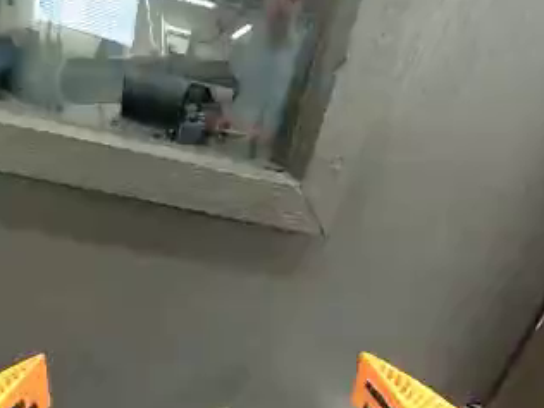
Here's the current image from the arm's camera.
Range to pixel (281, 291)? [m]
roughly 0.225 m
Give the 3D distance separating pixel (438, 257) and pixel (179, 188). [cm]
roughly 14.8 cm
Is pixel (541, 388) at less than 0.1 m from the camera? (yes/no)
no
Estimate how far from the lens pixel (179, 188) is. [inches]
roughly 7.5 in
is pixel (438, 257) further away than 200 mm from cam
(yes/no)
yes
